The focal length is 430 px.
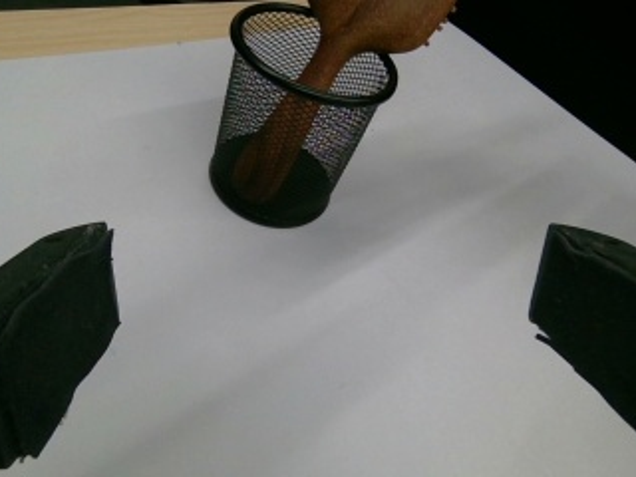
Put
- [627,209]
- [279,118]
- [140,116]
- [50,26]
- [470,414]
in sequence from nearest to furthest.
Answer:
[279,118] → [470,414] → [140,116] → [50,26] → [627,209]

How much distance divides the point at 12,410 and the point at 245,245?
7.72 inches

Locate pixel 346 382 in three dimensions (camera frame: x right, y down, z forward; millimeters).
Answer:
(14, 73, 221)

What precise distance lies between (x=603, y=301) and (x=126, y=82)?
0.322 metres

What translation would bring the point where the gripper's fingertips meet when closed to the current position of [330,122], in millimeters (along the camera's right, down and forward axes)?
(2, -64, 95)

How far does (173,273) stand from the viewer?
0.226m

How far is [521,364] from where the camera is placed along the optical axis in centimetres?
26.7

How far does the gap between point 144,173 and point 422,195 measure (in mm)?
202

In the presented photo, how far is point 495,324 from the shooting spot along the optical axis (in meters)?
0.280

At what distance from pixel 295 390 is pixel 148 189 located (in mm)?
144

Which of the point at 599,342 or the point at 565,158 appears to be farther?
the point at 565,158

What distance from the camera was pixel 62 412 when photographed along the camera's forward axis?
0.068 meters

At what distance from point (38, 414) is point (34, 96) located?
278 millimetres

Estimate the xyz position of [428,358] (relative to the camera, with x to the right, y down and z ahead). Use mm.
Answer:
(62, 68, 247)

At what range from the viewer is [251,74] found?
0.657 ft

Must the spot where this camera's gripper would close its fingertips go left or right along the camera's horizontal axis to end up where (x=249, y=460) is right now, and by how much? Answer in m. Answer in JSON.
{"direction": "left", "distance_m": 0.033}

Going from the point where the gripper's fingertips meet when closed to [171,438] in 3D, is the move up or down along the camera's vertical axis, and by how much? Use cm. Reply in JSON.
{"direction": "down", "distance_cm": 7.7}

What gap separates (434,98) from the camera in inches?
17.34

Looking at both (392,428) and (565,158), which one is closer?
(392,428)

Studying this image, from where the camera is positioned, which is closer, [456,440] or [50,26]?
[456,440]

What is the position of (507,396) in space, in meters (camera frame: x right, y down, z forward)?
(0.107, 0.090, 0.249)

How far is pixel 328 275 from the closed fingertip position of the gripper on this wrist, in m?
0.147

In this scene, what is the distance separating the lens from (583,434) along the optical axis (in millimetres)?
251

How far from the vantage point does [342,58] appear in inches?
9.35

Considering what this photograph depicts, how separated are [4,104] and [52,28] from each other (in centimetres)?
13.0

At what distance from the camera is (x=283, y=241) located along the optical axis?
0.866 feet

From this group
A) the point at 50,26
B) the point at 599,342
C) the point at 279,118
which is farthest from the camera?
the point at 50,26
